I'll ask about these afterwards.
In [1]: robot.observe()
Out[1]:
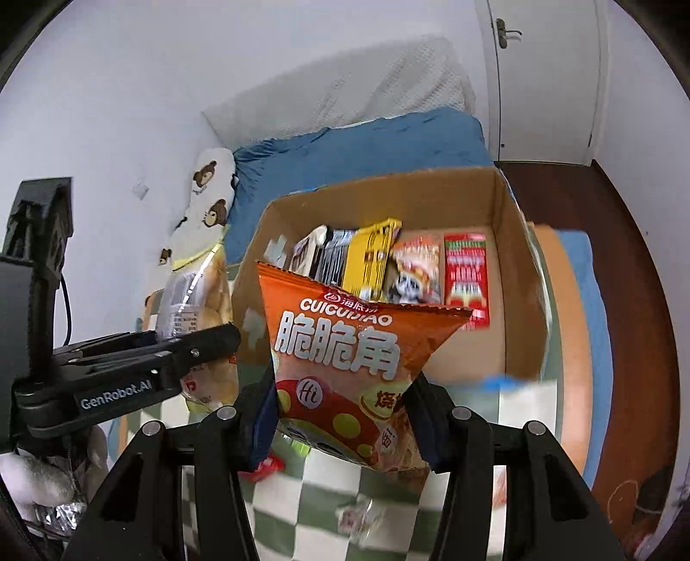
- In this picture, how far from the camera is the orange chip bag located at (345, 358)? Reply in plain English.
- The camera is 8.6 cm from the orange chip bag located at (345, 358).
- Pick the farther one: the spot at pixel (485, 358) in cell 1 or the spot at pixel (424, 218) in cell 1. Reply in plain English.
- The farther one is the spot at pixel (424, 218) in cell 1.
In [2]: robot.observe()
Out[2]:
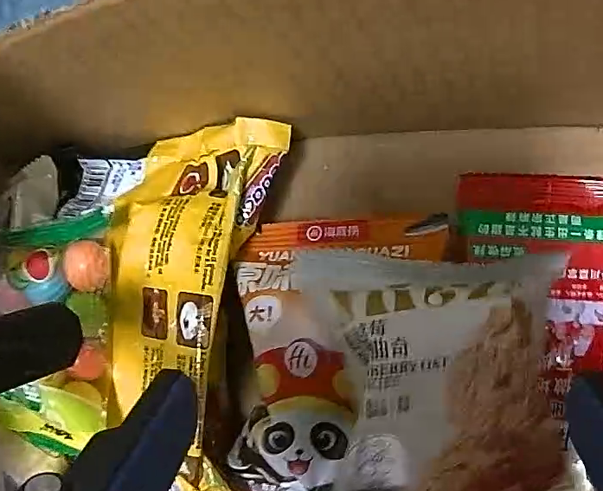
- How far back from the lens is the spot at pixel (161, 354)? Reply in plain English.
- The depth is 17.1 cm.
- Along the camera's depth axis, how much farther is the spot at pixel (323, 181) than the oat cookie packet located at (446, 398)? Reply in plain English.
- 7.1 cm farther.
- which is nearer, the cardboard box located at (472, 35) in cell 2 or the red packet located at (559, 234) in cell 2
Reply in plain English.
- Closer: the cardboard box
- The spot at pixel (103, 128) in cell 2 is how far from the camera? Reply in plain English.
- The spot at pixel (103, 128) in cell 2 sits about 20.8 cm away.
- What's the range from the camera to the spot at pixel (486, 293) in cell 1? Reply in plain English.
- About 29.8 cm.
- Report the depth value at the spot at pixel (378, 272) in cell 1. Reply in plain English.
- Roughly 33.2 cm from the viewpoint.
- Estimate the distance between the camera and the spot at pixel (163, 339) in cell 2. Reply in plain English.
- Somewhere near 17.1 cm.
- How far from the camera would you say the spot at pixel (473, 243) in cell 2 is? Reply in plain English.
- I'd say 16.2 cm.
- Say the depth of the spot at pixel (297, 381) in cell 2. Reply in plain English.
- Maybe 16.0 cm.
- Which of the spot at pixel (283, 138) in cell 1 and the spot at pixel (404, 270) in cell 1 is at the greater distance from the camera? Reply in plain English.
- the spot at pixel (283, 138) in cell 1
